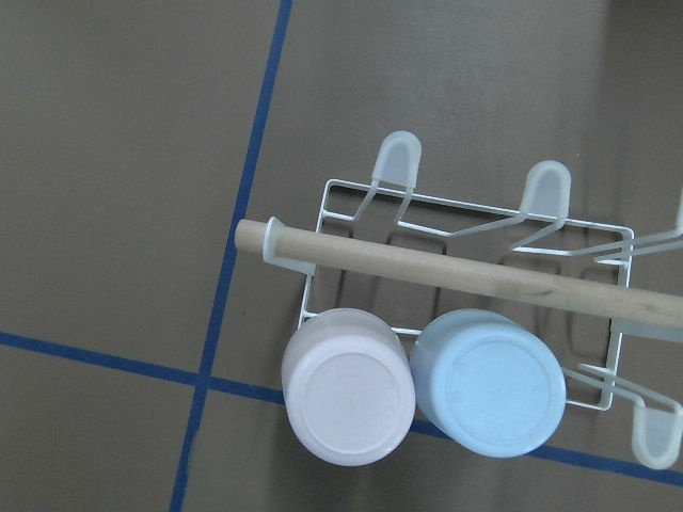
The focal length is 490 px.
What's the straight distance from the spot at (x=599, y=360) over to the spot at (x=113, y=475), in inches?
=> 14.8 inches
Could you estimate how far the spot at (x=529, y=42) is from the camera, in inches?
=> 15.3 inches
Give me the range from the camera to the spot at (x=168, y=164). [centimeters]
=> 39.9 centimeters
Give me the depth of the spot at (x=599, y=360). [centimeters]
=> 36.1 centimeters
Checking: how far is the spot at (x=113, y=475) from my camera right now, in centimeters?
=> 37.7 centimeters
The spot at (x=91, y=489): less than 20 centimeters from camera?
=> nope
